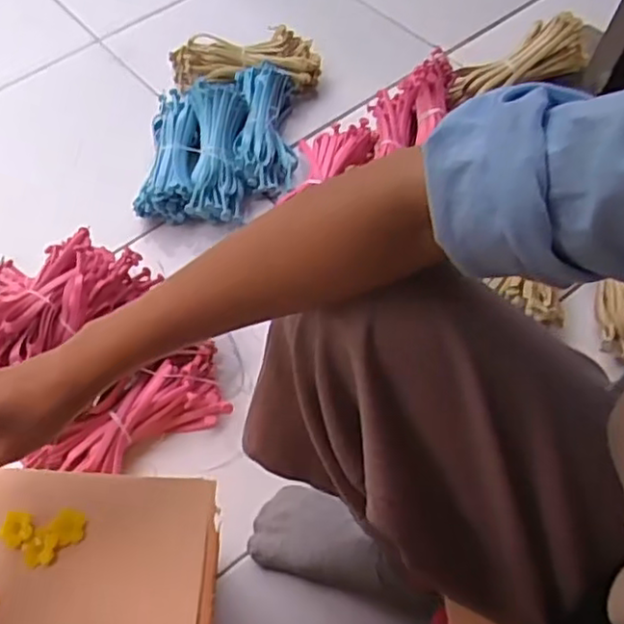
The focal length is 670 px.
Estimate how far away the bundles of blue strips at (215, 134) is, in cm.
92.6
